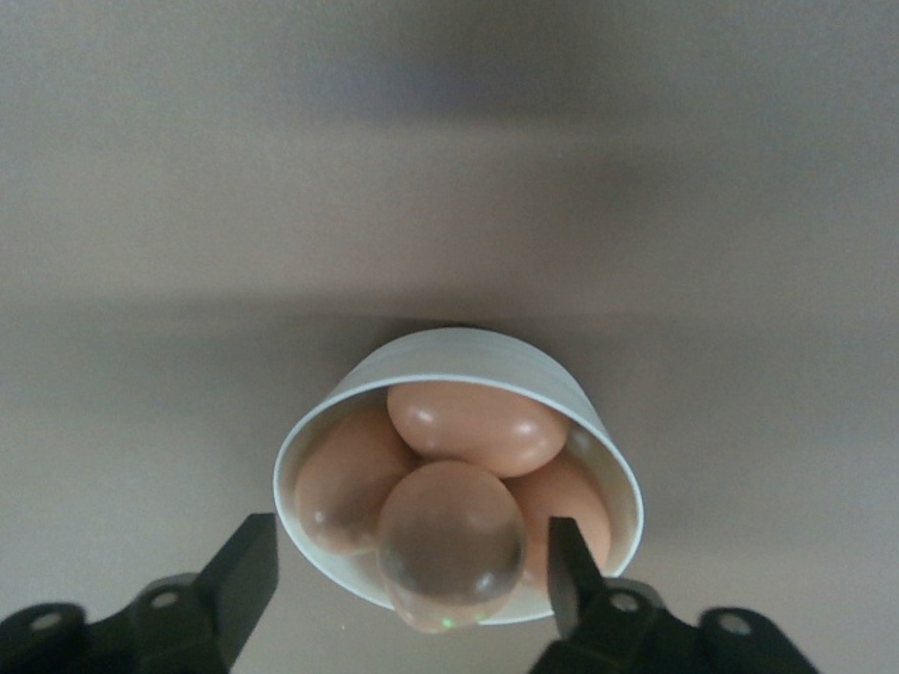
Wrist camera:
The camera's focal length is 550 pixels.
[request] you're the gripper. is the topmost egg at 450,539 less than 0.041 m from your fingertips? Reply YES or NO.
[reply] YES
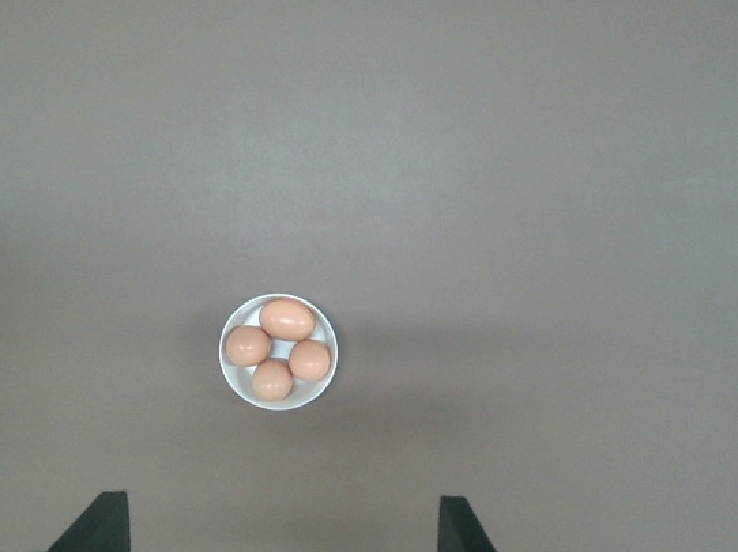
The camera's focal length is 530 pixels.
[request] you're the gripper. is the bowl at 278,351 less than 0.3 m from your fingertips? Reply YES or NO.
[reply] NO
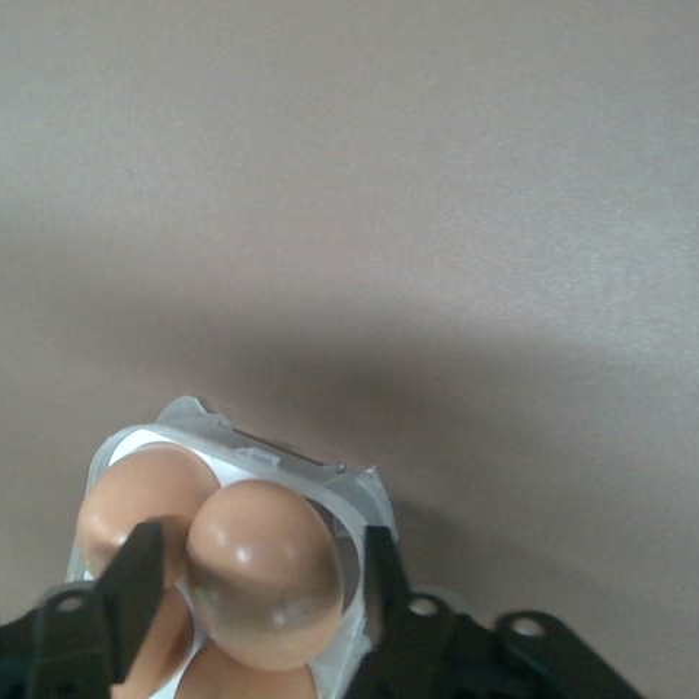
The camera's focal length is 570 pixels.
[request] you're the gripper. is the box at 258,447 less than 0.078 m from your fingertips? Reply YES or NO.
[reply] YES
